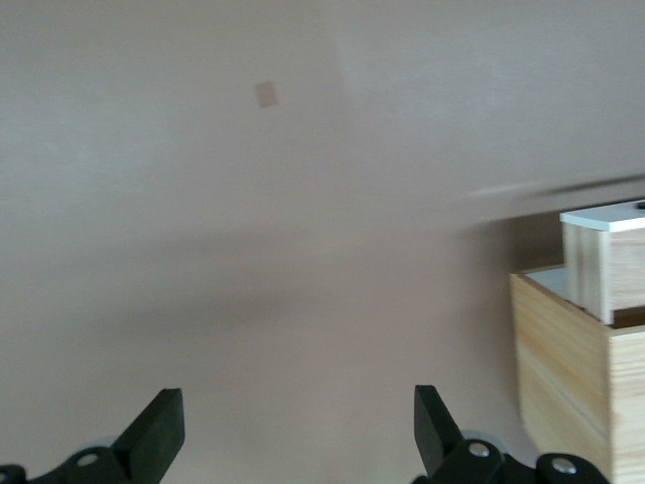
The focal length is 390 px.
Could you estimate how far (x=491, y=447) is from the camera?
104 mm

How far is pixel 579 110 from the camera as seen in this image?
0.502 m

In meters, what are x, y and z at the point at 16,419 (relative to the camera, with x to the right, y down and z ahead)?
(-0.495, 0.278, 0.622)

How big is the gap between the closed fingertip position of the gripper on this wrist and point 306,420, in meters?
0.501

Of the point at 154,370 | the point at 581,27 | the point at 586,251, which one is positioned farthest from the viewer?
the point at 154,370

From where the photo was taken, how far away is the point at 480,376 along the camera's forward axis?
59.3 cm

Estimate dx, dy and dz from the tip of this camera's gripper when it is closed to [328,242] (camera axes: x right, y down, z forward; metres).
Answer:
(0.014, -0.068, 0.383)

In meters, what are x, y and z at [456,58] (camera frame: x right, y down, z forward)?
(0.165, -0.237, 0.490)

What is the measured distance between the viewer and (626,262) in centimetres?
41.0

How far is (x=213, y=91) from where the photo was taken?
0.502 metres

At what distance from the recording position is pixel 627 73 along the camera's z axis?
1.612ft

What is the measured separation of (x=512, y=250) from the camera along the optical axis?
21.54 inches

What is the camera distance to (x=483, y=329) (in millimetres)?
575

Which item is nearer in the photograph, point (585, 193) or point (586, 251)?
point (586, 251)

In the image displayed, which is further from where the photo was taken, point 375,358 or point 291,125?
point 375,358

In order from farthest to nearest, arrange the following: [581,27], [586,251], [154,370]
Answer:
[154,370], [581,27], [586,251]

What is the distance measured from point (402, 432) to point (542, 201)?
407 millimetres

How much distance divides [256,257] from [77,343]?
1.024 ft

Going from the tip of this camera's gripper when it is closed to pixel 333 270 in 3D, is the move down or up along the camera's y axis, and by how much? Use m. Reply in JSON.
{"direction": "up", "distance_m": 0.028}

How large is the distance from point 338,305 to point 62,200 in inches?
16.24

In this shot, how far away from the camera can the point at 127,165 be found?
0.526 metres

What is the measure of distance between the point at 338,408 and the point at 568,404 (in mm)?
317

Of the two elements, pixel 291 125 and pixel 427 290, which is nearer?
pixel 291 125

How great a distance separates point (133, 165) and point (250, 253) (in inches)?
7.73

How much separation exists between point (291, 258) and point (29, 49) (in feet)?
1.402

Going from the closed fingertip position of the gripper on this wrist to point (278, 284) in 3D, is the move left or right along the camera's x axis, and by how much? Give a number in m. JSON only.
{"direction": "left", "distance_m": 0.057}

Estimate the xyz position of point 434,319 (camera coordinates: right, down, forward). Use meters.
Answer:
(0.160, 0.107, 0.572)
